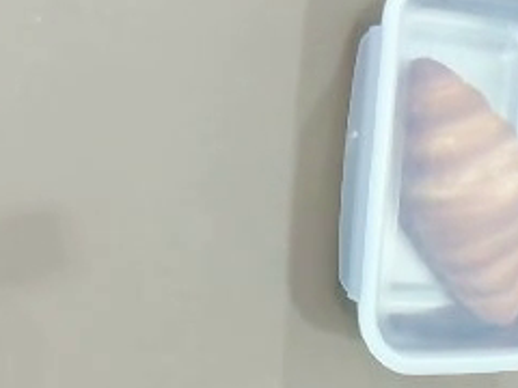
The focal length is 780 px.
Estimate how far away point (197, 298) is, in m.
0.40
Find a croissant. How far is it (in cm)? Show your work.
Pixel: (473, 188)
Edge pixels: (468, 312), (472, 86)
Apparent size = √((472 − 468)² + (312 − 86)²) = 226 px
Real size ≈ 12.6 cm
Distance = focal length × real size / apparent size = 780 × 12.6 / 226 = 43.5 cm
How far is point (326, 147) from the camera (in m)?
0.40
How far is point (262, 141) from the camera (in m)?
0.39
